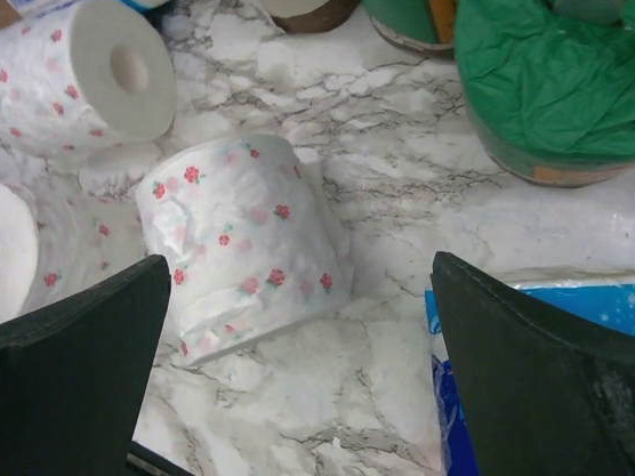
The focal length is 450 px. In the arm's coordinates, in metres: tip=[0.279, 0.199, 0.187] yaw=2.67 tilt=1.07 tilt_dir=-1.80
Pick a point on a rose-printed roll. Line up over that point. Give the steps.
Rose-printed roll: at (231, 212)
Spot straight below the gripper: (411, 266)
Error right in the image: about -0.077 m
Error up in the image: about 0.030 m
Image right, in the arm's axes = (cos(yaw), sin(yaw)) = (cos(2.67), sin(2.67)) = (-0.891, 0.454)
Image up, in the arm's axes = (-sin(yaw), cos(yaw)) = (-0.454, -0.891)
Move = error right * image right + error up * image up = -0.077 * (-0.891, 0.454) + 0.030 * (-0.454, -0.891) = (0.055, -0.062) m
Goal = tip + move = (0.279, 0.199) + (0.055, -0.062) = (0.334, 0.137) m
Distance to move = sqrt(0.055^2 + (-0.062)^2) = 0.083 m
Lined up to begin with (within 0.02 m)? 0.083 >= 0.02, so no
